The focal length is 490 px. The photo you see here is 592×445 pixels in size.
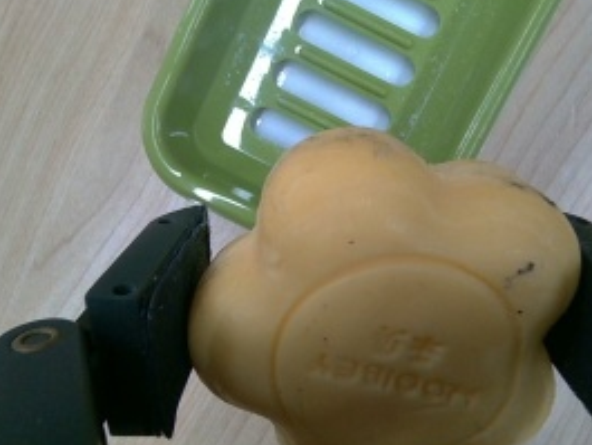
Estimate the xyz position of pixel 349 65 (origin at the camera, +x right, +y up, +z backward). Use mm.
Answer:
(18, 52, -162)

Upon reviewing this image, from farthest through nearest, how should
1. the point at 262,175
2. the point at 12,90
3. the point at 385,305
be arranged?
the point at 12,90, the point at 262,175, the point at 385,305

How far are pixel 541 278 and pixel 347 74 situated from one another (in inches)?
4.53

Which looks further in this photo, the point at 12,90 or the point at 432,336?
the point at 12,90

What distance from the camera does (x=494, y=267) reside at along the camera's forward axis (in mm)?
62

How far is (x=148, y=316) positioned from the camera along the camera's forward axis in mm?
66

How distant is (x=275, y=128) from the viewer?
0.17 m

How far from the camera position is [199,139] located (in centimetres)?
15.9

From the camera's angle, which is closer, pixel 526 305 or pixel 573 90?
pixel 526 305

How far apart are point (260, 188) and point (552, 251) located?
0.339 ft

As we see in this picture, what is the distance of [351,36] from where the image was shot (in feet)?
0.53

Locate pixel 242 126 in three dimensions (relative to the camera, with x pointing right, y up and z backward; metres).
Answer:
(-0.018, 0.032, -0.165)

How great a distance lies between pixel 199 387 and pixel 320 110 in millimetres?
114

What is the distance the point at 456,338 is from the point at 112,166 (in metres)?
0.15

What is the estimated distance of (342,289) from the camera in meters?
0.06

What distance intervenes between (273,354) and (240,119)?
0.373ft

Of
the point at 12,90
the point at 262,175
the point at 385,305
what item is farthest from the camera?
the point at 12,90

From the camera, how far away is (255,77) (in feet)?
0.53

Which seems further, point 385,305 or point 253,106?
point 253,106

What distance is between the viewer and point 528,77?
166 millimetres

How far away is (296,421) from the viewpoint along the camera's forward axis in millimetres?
68

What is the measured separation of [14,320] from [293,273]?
0.569 ft

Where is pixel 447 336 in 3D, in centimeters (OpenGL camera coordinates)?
(2.0, -1.5, -6.2)
